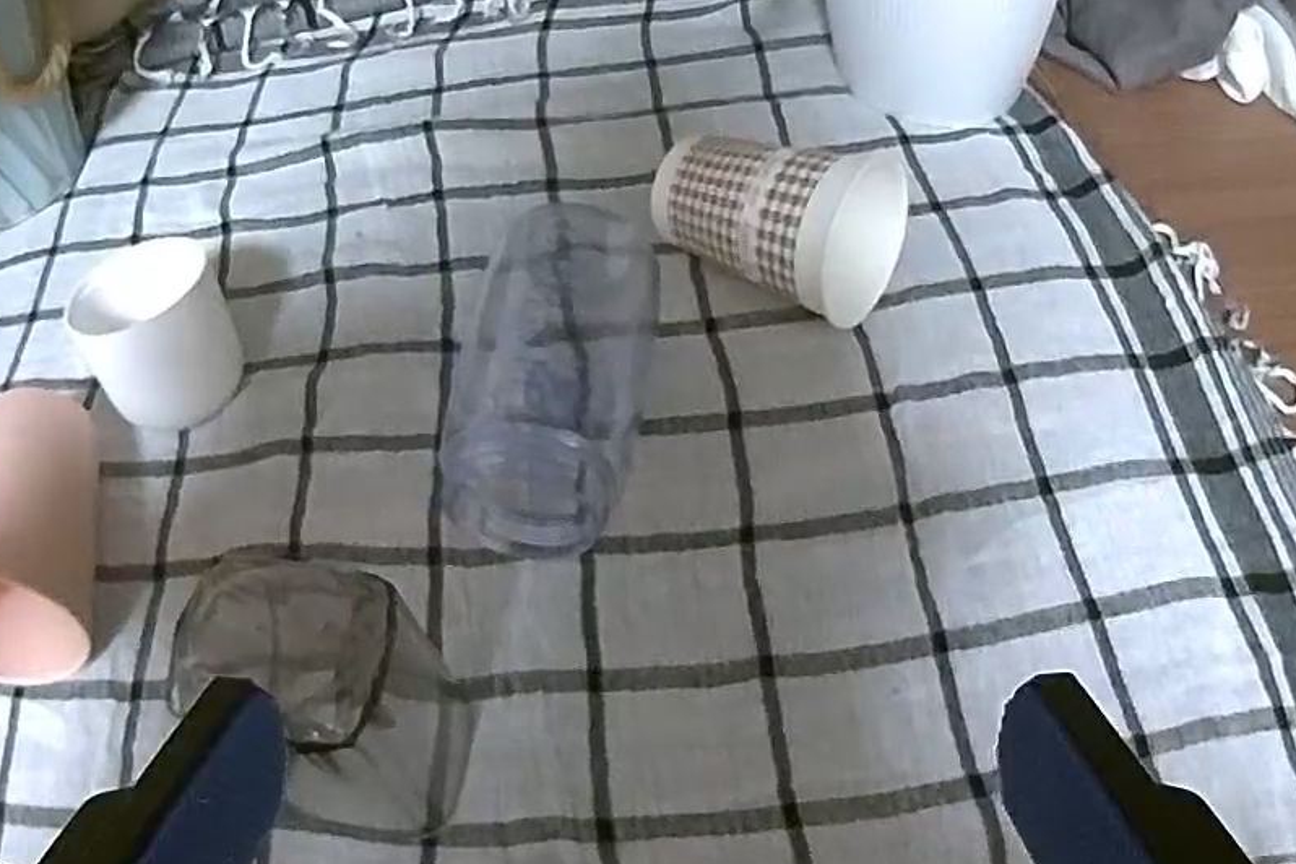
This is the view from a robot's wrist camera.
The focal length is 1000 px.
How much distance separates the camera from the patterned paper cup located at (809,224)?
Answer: 0.381 m
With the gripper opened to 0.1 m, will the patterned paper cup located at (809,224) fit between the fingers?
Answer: yep
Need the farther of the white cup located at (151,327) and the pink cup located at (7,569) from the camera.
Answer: the white cup
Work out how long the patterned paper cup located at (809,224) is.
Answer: 0.108 m
